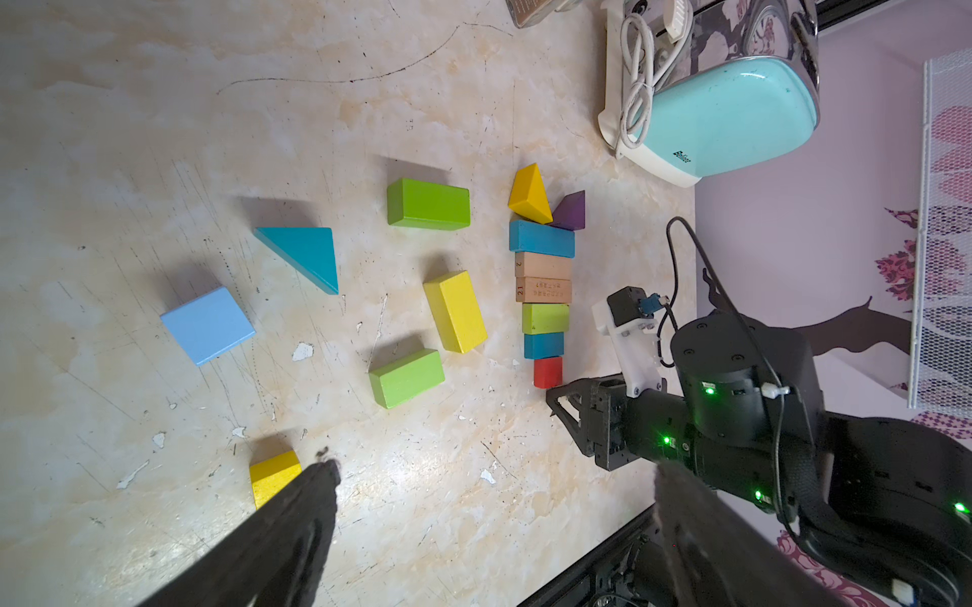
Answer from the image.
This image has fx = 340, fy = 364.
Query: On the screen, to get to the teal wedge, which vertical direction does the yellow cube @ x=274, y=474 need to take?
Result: up
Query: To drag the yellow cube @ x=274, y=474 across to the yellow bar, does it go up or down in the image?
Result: up
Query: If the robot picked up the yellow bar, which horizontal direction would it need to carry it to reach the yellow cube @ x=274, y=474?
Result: left
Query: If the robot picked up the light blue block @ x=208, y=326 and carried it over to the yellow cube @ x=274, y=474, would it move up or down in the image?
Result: down
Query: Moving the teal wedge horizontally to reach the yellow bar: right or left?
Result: right
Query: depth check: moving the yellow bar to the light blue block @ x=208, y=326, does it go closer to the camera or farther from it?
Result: closer
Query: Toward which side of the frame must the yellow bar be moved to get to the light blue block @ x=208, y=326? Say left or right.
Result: left
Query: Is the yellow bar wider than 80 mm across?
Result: no
